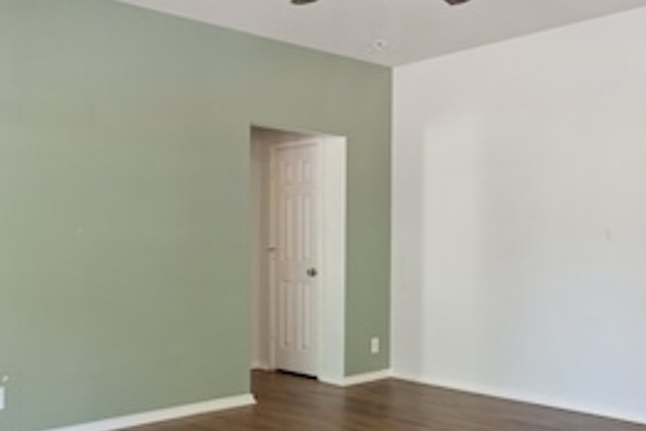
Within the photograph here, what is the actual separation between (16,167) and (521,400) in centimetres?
394

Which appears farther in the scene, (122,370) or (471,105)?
(471,105)

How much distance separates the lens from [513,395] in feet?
17.9

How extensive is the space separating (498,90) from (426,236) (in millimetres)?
1384

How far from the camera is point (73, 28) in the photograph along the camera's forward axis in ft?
15.0

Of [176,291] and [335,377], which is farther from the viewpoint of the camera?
[335,377]

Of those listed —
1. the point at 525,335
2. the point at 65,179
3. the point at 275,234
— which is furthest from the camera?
the point at 275,234

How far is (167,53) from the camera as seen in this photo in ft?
16.3

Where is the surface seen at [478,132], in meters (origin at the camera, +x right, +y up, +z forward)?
(1.29, 0.68, 5.80)

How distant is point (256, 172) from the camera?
677cm

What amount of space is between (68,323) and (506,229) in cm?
331

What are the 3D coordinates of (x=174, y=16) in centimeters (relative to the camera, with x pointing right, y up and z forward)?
(-103, 139, 500)

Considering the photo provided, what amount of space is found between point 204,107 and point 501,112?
234 cm

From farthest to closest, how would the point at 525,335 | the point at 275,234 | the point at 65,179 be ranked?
1. the point at 275,234
2. the point at 525,335
3. the point at 65,179

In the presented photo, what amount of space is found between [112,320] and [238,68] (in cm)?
208

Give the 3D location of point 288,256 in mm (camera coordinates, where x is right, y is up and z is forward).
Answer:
(-320, -387, 6585)

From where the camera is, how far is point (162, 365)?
4872 millimetres

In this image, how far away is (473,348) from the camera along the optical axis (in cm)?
575

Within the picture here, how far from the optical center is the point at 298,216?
21.2ft

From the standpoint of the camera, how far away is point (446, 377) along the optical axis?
5946mm

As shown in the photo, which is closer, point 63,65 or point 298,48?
point 63,65

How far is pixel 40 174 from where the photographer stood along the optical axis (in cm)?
438

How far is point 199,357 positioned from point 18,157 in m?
1.83
